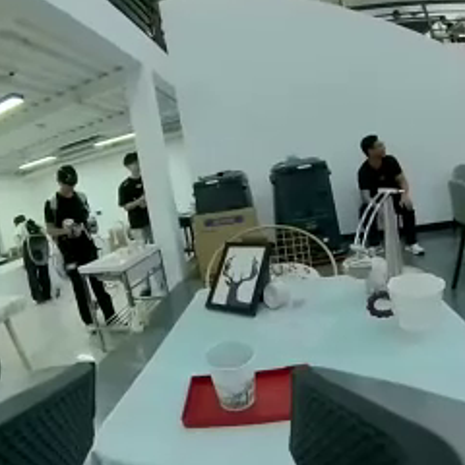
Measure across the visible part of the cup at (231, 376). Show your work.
True size ~ 9.7 cm
Endpoints: (228, 341), (235, 407)
Size in pixels = sqrt((235 - 228)**2 + (407 - 341)**2) = 66 px
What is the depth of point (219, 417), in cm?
38.4
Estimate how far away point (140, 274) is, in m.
2.462
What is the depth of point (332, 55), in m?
2.895
